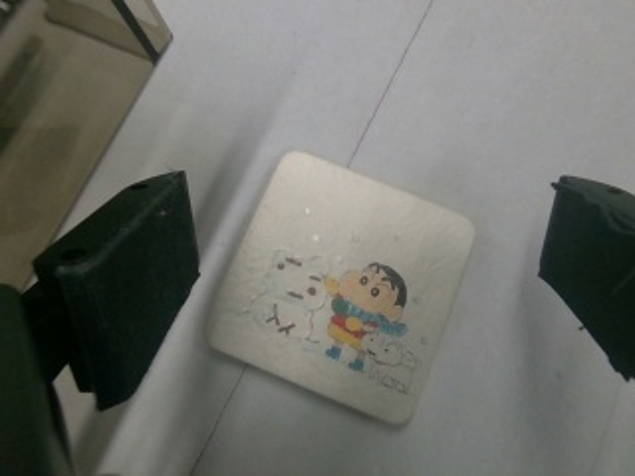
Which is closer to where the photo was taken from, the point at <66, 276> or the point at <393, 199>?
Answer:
The point at <66, 276>.
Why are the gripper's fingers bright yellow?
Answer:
They aren't yellow; the gripper's fingers are dark, nearly black.
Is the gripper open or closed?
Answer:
The gripper is open, with its two dark fingers spread wide apart.
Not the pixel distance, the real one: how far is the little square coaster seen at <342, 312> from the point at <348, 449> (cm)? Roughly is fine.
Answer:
3 cm.
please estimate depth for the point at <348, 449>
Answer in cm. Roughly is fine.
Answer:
11 cm.
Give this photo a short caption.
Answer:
Cartoon-printed coaster between gripper fingers
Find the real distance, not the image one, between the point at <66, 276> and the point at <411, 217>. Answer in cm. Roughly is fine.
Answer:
8 cm.
